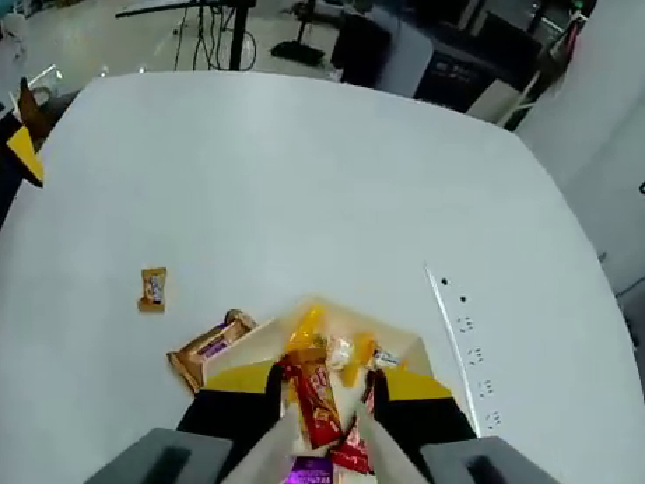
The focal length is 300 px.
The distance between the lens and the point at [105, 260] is 24.9 centimeters.
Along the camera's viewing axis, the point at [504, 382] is 28.6 centimeters out.
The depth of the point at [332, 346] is 24.2 centimeters.
